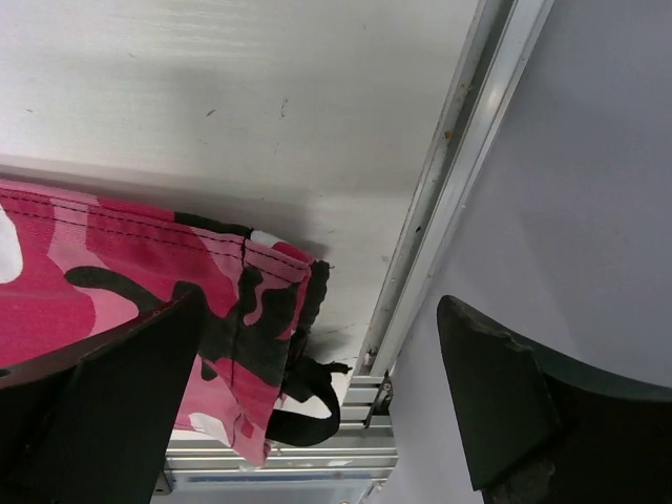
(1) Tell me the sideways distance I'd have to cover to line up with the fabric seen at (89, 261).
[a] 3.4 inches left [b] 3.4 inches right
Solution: [a]
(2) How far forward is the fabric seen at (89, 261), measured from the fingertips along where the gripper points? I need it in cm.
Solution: 1.3 centimeters
